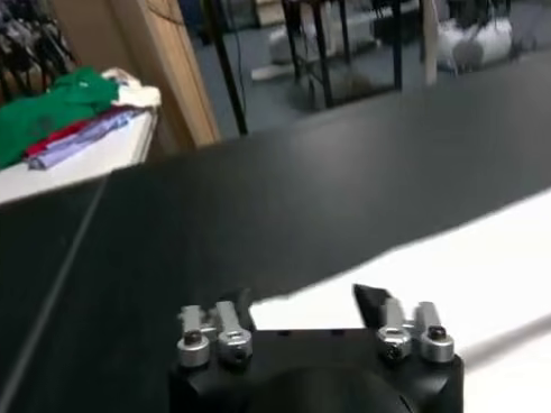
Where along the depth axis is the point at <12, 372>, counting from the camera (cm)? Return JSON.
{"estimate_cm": 34.1}
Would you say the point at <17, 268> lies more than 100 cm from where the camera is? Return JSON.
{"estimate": false}
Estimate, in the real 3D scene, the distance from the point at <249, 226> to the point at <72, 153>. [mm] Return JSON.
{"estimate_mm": 508}
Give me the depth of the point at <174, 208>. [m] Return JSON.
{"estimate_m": 0.501}
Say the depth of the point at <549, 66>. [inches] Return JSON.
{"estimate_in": 23.1}
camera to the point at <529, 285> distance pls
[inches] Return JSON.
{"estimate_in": 11.0}
